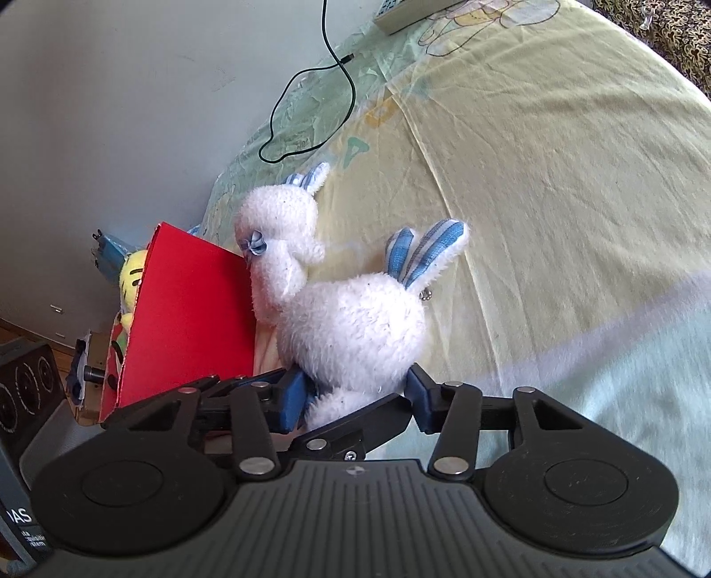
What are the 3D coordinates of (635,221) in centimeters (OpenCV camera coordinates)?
(13.1, -3.1, 11.2)

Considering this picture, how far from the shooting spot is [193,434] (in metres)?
0.07

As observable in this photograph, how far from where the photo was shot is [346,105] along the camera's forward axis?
0.36 m

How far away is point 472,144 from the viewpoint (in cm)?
20.3

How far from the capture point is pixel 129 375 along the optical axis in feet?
0.71

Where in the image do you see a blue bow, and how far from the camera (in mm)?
(256, 244), 274 mm

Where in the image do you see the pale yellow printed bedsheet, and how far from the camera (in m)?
(555,177), 0.151 m

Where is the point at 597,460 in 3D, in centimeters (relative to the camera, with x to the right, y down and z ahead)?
(5.0, 3.6, 4.8)

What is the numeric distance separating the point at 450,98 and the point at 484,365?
212 millimetres

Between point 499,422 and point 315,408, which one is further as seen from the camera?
point 315,408

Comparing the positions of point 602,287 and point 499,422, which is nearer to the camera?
point 499,422

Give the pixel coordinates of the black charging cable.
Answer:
(349, 90)

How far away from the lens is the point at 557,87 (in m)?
0.16

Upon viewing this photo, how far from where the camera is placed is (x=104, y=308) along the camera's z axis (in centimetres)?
134.7

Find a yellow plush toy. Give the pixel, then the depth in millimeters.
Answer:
(133, 275), 269 millimeters

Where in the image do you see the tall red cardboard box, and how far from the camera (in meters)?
[186, 311], 0.282 meters

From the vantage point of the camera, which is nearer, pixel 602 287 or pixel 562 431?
pixel 562 431

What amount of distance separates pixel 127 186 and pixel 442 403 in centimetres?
98.3

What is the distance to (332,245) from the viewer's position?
0.28 metres

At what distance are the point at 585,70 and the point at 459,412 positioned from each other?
0.23 meters

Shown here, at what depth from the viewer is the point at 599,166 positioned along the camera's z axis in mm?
132

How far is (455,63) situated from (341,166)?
0.503ft
